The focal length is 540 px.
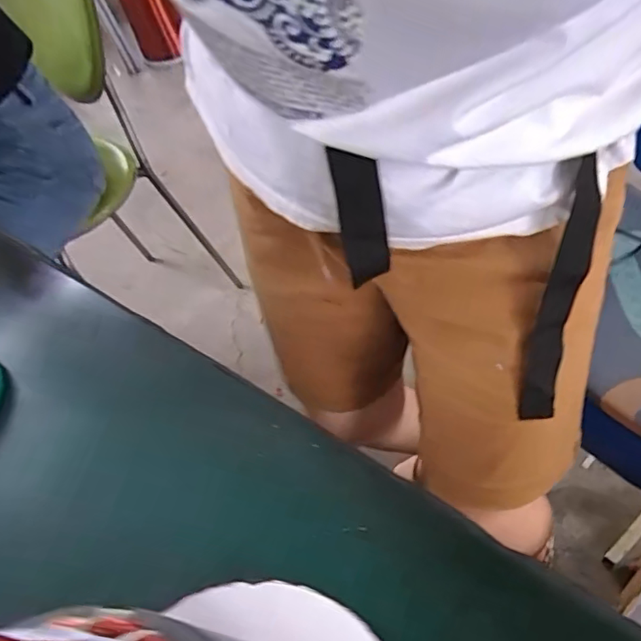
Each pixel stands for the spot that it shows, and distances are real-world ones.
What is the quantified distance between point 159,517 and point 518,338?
31.8cm

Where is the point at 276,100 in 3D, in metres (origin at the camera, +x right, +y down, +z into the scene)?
(-0.018, -0.112, 0.325)

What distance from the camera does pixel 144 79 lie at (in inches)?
101.85

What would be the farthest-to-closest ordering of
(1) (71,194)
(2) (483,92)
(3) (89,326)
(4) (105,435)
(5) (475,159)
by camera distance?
(1) (71,194) > (3) (89,326) > (4) (105,435) > (5) (475,159) > (2) (483,92)

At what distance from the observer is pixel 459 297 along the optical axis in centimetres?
43.4

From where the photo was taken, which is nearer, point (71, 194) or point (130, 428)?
point (130, 428)

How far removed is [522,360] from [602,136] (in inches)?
6.87

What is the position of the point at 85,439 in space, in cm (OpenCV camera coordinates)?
(-19.1, 10.6, 48.7)

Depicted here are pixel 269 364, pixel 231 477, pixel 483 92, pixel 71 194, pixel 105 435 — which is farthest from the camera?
pixel 269 364

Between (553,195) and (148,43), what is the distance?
8.669 feet

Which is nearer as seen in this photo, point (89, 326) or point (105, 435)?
point (105, 435)

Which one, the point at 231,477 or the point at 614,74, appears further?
the point at 231,477

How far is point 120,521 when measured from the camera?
441 millimetres

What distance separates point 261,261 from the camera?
55.9 centimetres

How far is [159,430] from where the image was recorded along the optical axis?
490mm

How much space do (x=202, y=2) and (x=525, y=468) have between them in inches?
16.79

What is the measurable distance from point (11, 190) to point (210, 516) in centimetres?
94.9

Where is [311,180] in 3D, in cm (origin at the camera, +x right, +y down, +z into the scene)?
(-0.1, -8.8, 39.2)

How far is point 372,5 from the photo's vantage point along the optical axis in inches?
9.36

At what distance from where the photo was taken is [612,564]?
92.6 cm

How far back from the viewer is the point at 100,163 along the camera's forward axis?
128.0cm

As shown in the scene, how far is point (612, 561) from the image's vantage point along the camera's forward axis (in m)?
0.905

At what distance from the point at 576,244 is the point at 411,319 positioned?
156 millimetres
